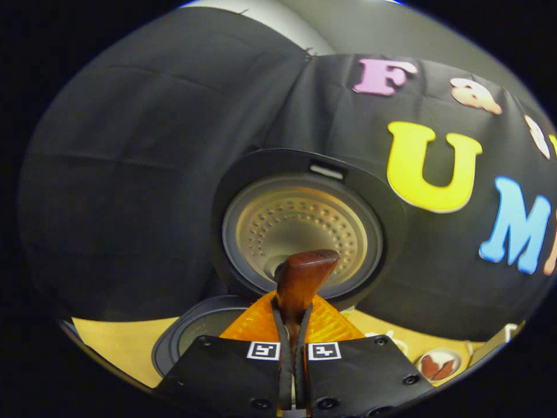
larger camera distance the surface at (294,279) or the surface at (278,76) = the surface at (278,76)
distance from camera to the surface at (290,82) = 82.5 cm
camera depth of the surface at (307,306) = 10.4 cm
farther target (the surface at (364,303), the surface at (163,191)) = the surface at (163,191)
